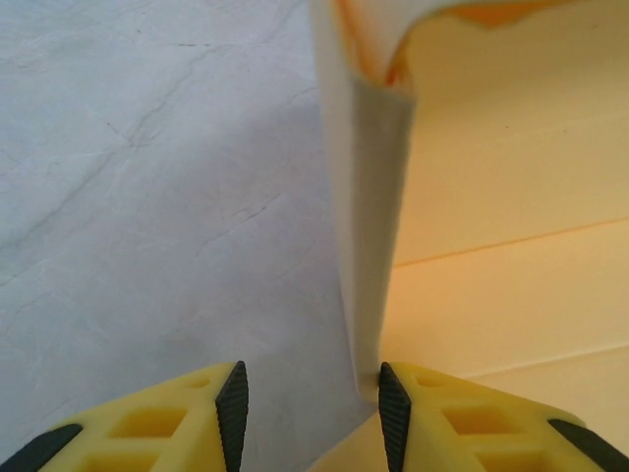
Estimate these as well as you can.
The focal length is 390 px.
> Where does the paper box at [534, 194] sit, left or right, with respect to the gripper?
Pretty sure it's right.
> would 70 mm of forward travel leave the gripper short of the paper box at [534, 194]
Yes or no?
No.
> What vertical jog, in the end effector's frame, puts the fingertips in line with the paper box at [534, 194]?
You'd move 37 mm up.
